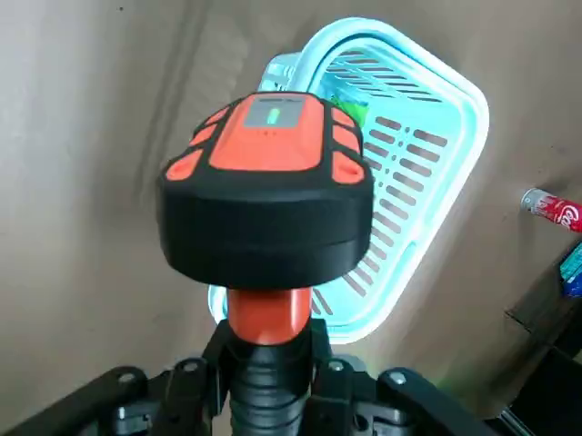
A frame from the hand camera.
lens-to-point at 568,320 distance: 115.7 cm
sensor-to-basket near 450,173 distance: 38.5 cm
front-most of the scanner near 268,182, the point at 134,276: the scanner near 268,182
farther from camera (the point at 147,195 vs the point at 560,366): the point at 560,366
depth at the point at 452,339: 90.3 cm
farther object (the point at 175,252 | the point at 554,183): the point at 554,183
